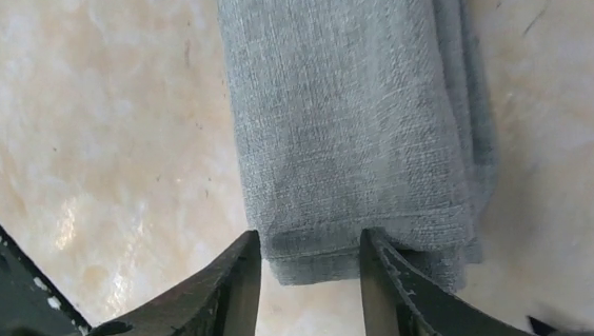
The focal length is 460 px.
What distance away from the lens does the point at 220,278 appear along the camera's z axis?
0.10 metres

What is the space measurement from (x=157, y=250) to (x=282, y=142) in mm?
106

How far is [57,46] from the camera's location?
0.25 meters

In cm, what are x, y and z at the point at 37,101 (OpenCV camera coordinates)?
(-14.7, -3.8, 26.6)

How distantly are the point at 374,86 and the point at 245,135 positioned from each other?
4.8 cm

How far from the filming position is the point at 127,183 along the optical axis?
0.761 ft

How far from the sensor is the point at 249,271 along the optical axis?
0.386ft

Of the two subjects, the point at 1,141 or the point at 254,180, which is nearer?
the point at 254,180

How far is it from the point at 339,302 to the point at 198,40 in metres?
0.12

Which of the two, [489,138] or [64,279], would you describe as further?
[64,279]

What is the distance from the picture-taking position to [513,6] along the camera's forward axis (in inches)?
5.15

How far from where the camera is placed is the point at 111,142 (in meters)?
0.23

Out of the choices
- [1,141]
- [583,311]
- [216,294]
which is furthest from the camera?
[1,141]

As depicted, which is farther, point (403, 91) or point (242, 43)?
point (242, 43)

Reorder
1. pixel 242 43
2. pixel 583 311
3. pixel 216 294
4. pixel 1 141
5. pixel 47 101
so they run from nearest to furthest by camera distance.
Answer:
1. pixel 216 294
2. pixel 583 311
3. pixel 242 43
4. pixel 47 101
5. pixel 1 141

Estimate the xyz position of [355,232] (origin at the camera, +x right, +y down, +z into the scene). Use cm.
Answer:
(1.9, 2.1, 14.8)

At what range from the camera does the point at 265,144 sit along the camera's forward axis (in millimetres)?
156

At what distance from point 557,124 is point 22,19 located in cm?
27.8

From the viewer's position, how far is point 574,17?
0.12 metres

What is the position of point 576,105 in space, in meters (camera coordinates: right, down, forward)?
(0.079, -0.018, 0.124)

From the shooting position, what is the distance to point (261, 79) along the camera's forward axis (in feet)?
0.51

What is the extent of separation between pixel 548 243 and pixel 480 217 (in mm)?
21

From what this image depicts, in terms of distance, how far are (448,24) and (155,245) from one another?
16.7cm
